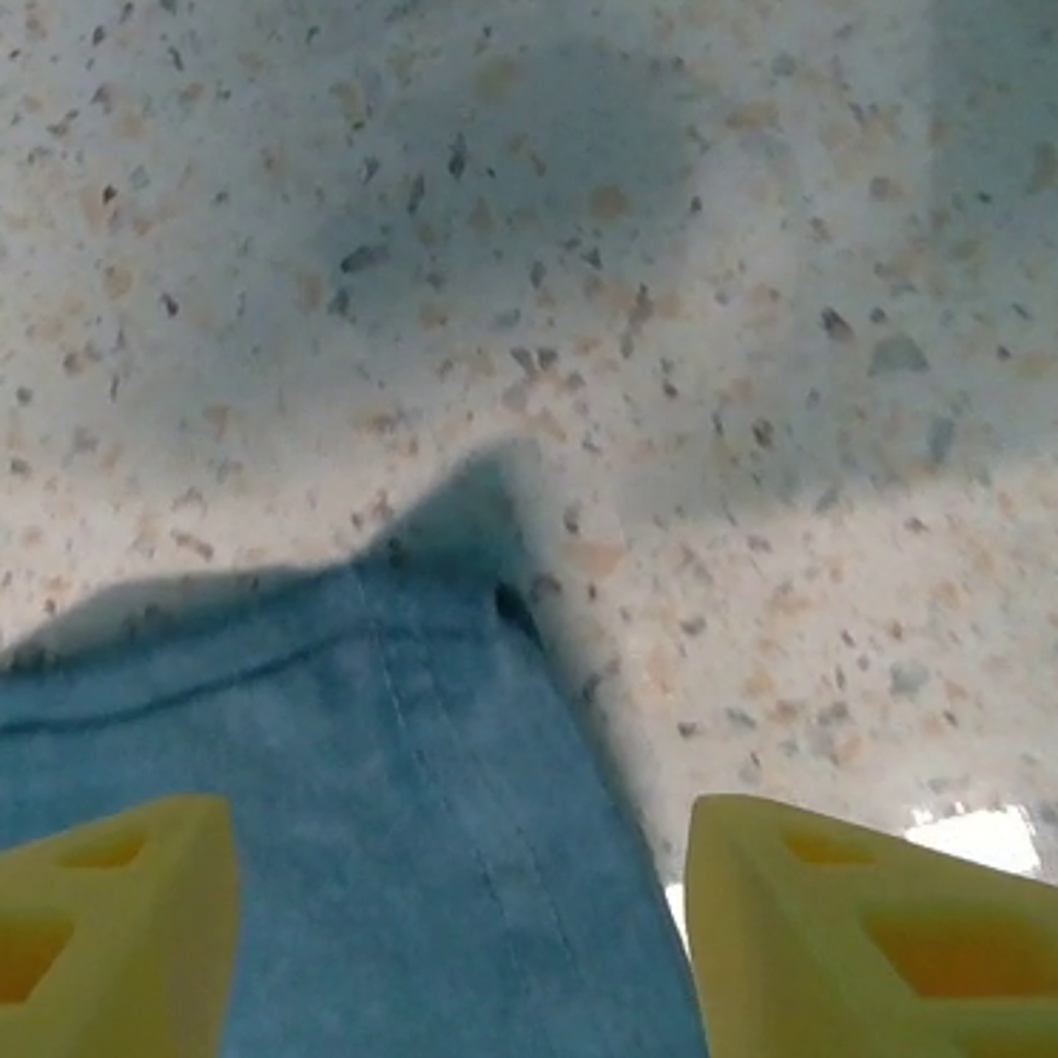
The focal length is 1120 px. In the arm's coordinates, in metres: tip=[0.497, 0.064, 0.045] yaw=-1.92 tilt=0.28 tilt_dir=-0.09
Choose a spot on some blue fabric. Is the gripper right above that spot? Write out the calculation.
Blue fabric: pixel (459, 939)
Spot straight below the gripper: (475, 712)
Offset right in the image ≈ -0.003 m
Offset up in the image ≈ -0.031 m
Image right, in the arm's axes = (cos(yaw), sin(yaw)) = (cos(-1.92), sin(-1.92)) = (-0.342, -0.940)
Image up, in the arm's axes = (-sin(yaw), cos(yaw)) = (0.940, -0.342)
Move = offset right × image right + offset up × image up = -0.003 × (-0.342, -0.940) + (-0.031) × (0.940, -0.342) = (-0.028, 0.013) m
New position = tip + move = (0.497, 0.064) + (-0.028, 0.013) = (0.469, 0.077) m
Distance to move = √((-0.028)² + 0.013²) = 0.031 m
Lined up (within 0.02 m)? 0.031 ≥ 0.02, so no
